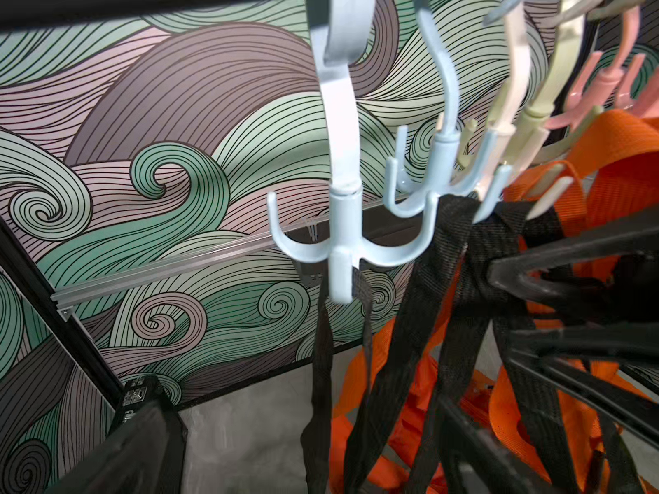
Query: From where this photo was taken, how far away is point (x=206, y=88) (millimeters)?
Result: 475mm
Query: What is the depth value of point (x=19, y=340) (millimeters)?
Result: 415mm
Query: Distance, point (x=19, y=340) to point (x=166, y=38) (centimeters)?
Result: 54.0cm
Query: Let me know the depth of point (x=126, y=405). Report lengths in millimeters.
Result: 471mm
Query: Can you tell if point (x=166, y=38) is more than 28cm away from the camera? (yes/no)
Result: yes
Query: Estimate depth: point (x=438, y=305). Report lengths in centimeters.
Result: 15.9cm
